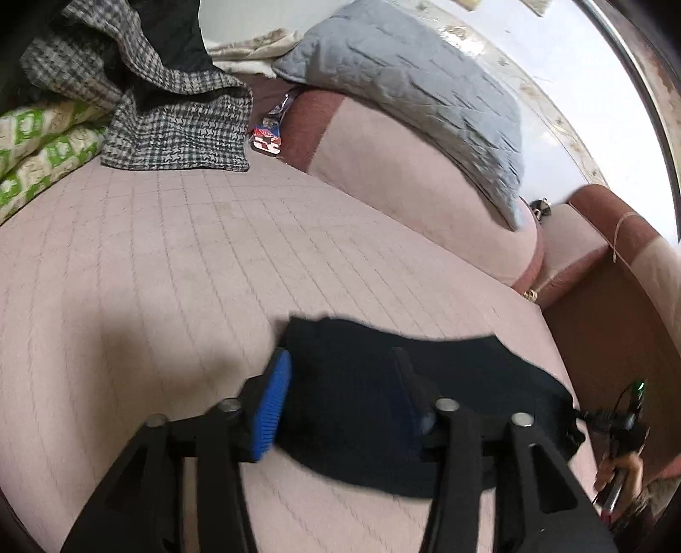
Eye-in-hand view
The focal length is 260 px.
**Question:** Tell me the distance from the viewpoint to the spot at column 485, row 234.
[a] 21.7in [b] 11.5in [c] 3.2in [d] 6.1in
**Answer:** [a]

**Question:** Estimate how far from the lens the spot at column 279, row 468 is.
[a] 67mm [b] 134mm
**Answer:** [b]

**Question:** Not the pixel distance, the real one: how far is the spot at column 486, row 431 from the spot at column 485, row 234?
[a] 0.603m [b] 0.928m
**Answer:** [a]

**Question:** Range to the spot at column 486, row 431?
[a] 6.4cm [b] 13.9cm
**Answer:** [a]

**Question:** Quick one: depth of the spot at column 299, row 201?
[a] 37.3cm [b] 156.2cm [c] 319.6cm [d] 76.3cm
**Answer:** [a]

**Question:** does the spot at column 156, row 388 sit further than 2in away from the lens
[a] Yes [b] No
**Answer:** [a]

